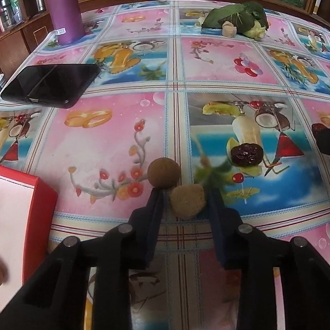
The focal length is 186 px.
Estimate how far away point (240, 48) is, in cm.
26.4
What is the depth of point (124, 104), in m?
0.178
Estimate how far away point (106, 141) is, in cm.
15.3
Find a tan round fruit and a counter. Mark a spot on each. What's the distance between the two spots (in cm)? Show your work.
Tan round fruit: pixel (188, 201), depth ≈ 11.4 cm
Counter: pixel (227, 63), depth ≈ 23.0 cm
Offset in the image plane ≈ 15.5 cm
Depth offset = 23.0 − 11.4 = 11.6 cm
Straight-line distance = √(offset in the image plane² + depth offset²) = √(15.5² + 11.6²) = 19.4 cm
